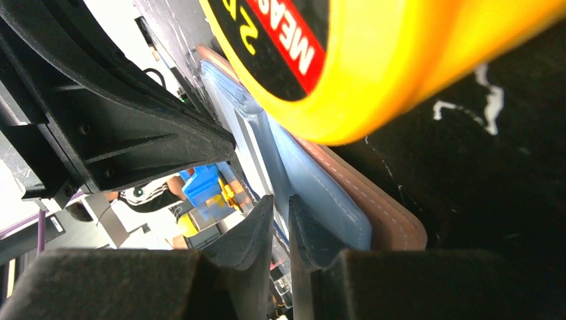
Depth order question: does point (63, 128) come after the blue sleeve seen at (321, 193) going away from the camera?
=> yes
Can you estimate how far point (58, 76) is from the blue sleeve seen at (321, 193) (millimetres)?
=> 134 millimetres
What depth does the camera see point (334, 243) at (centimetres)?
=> 8.4 centimetres
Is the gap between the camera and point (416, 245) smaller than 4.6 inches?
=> yes
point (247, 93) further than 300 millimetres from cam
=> no
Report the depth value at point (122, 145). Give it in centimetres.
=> 15.9 centimetres
